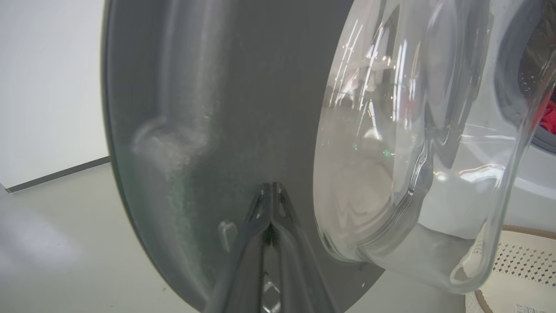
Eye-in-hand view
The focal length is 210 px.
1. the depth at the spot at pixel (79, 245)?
63.4 cm.
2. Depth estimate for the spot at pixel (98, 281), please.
56.3 cm.
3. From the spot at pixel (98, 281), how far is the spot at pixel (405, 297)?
80.0 cm.
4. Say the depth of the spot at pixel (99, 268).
58.7 cm.
